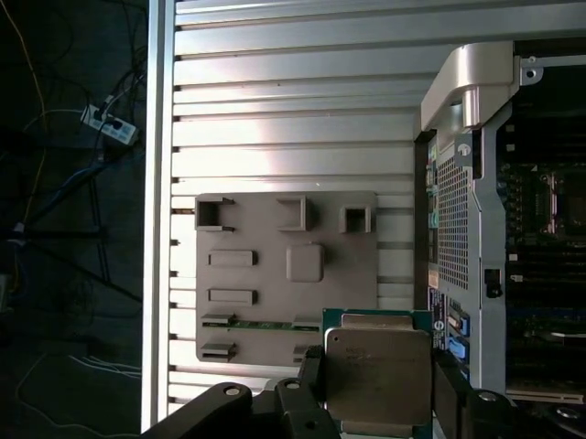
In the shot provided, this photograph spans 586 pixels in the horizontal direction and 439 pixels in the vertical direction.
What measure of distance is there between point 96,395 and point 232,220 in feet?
4.289

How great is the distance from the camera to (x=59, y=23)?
1418mm

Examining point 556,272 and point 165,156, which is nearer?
point 556,272

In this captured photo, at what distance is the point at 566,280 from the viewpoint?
372mm

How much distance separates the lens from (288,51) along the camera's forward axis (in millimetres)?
444

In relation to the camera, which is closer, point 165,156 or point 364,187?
point 364,187

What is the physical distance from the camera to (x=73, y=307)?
1379 millimetres

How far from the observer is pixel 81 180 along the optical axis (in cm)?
121.3

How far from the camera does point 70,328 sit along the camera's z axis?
4.526ft

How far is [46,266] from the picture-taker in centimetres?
139.9

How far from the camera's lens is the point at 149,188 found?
0.465m

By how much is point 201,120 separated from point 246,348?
0.291 m

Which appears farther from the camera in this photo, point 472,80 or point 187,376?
point 187,376

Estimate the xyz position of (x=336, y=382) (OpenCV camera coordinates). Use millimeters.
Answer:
(19, 65, 149)

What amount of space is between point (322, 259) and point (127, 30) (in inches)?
58.22

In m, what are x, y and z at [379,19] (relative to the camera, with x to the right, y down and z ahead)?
(0.104, -0.244, 0.425)

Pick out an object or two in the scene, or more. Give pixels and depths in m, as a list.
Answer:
- cpu (377, 379): 0.148 m

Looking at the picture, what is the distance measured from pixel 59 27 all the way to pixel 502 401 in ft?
6.030
